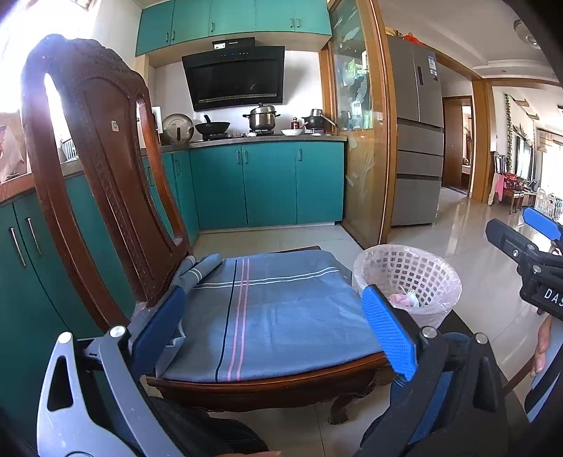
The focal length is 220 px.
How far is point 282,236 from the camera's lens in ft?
5.863

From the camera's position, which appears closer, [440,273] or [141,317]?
[141,317]

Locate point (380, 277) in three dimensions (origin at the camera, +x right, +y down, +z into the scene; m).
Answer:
(0.312, 0.148, 0.557)

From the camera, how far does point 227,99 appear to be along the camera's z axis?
6.072 ft

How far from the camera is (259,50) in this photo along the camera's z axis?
1.408 m

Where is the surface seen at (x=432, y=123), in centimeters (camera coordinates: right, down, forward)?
(150.5, -96.9, 144.1)

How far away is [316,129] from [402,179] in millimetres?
932

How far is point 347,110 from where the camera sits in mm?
1573

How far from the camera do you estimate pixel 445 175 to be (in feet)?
11.400

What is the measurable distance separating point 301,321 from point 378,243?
44.09 inches

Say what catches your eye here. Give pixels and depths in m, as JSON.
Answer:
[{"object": "carved wooden chair", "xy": [105, 182], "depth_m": 0.271}, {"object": "grey-blue striped cloth", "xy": [267, 316], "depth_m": 0.412}]

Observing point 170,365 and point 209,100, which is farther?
point 209,100

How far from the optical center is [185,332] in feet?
1.209

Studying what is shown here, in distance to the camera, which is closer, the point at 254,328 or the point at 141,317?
the point at 141,317

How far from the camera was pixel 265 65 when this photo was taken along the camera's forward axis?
154.8 cm

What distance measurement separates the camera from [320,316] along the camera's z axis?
1.300 feet

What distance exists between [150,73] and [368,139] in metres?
2.216

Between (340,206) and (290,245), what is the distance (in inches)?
24.70
